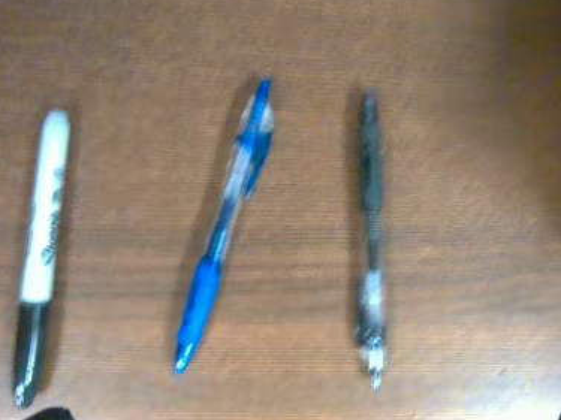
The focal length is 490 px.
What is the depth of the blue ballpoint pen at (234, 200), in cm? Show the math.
True span ≈ 14.1 cm
Endpoints: (183, 371), (270, 85)
Span in pixels = √((270 − 183)² + (371 − 85)²) = 299 px
Distance = focal length × true span / span in pixels = 490 × 14.1 / 299 = 23.1 cm
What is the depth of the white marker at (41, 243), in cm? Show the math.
True span ≈ 13.9 cm
Endpoints: (22, 407), (57, 109)
Span in pixels = √((57 − 22)² + (407 − 109)²) = 300 px
Distance = focal length × true span / span in pixels = 490 × 13.9 / 300 = 22.7 cm
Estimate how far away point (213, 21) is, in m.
0.23
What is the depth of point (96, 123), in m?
0.23
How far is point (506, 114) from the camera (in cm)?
24.7
